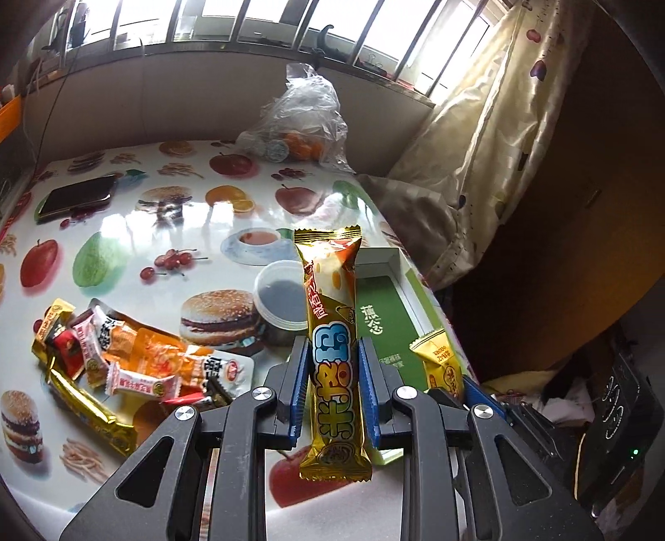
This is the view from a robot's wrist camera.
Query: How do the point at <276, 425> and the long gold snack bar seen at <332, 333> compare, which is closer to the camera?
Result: Comparing the point at <276, 425> and the long gold snack bar seen at <332, 333>, the smaller distance from the camera belongs to the point at <276, 425>.
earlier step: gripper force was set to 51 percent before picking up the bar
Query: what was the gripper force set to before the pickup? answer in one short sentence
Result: it was set to 51 percent.
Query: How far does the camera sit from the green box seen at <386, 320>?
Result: The camera sees the green box seen at <386, 320> at a depth of 31.7 centimetres.
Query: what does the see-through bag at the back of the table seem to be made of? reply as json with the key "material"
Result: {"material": "plastic"}
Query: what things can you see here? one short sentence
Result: there's a wrapped bar in the gripper, a pile of snacks, a phone, a round tub, a green box, a clear bag and a curtain.
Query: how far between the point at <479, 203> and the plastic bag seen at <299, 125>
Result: Between the point at <479, 203> and the plastic bag seen at <299, 125>, the distance is 48.9 centimetres.
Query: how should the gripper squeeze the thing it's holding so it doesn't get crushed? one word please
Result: gently
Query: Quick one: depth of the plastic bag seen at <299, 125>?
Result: Measured from the camera, the plastic bag seen at <299, 125> is 40.4 centimetres away.
